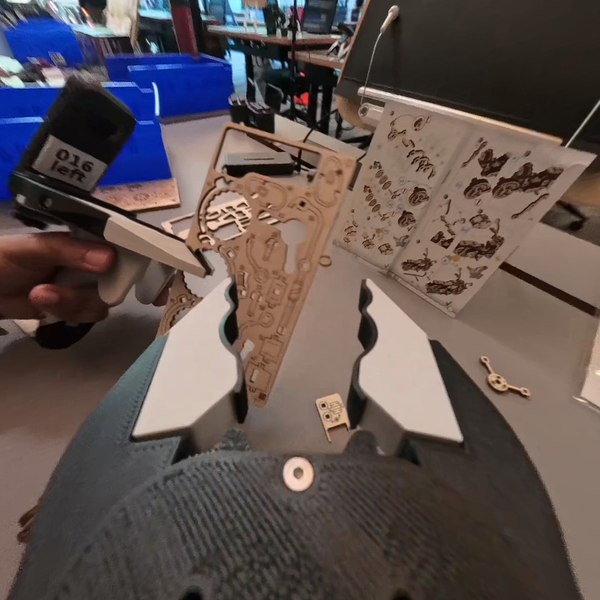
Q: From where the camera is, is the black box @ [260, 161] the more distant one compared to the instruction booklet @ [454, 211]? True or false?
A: True.
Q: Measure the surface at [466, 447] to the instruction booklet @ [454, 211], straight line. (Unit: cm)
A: 25.9
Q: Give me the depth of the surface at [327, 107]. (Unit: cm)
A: 217.3
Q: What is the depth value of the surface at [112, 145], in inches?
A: 8.3
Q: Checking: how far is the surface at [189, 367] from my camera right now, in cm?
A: 7.8
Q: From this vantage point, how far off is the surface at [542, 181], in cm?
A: 20.5
